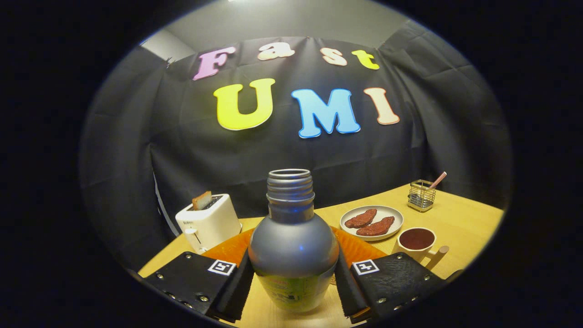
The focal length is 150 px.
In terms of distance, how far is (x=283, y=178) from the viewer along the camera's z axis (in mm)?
91

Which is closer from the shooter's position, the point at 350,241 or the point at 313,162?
the point at 350,241

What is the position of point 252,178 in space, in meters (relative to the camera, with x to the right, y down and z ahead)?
(-0.188, 0.046, 0.641)

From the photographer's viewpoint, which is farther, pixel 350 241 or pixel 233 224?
pixel 233 224

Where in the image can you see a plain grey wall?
(291, 20)

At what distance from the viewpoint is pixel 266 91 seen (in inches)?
24.53

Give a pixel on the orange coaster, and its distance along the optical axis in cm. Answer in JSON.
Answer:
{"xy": [360, 248], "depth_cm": 9.1}

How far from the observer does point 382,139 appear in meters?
0.717

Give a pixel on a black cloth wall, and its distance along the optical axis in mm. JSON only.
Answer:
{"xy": [191, 150], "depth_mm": 585}

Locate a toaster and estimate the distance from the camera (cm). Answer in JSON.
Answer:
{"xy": [208, 222], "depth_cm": 29.3}

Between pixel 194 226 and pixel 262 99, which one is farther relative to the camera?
pixel 262 99

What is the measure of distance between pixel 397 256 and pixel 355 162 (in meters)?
0.686

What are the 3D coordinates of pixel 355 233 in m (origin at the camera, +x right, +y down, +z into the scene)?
(0.168, 0.201, 0.356)

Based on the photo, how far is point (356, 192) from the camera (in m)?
0.712

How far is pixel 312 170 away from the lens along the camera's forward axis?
67.6 cm

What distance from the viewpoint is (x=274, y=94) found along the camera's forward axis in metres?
0.635

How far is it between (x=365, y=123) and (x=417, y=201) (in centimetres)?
52.0

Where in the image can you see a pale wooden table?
(460, 218)

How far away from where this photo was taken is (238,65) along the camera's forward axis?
0.604m

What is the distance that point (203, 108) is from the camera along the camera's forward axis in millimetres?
581

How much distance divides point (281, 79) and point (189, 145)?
0.594m

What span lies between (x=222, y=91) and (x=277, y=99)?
11.78 inches
